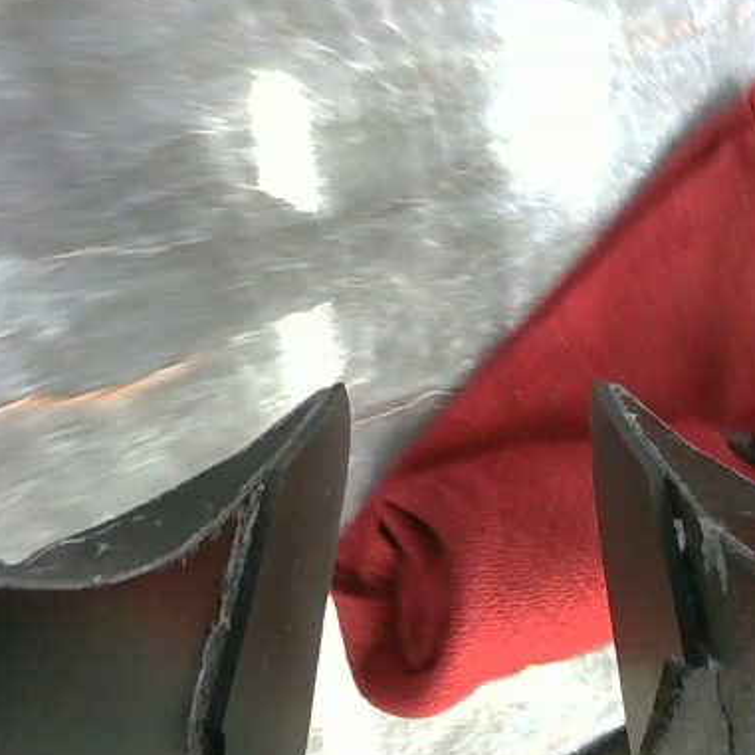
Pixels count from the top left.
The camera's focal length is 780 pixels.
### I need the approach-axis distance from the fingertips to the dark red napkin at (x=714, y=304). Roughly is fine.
About 7 cm.

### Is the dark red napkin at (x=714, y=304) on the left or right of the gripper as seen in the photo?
Right.

